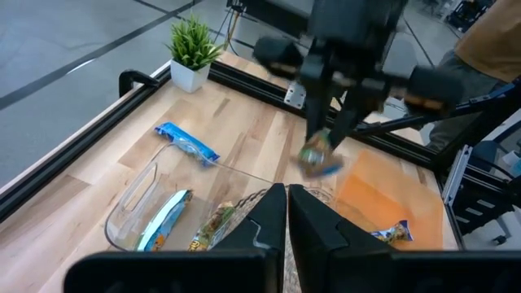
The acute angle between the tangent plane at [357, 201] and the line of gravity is 89 deg.
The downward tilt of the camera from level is 42 deg.
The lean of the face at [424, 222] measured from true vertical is 7 deg.
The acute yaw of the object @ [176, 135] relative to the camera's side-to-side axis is 30 deg.
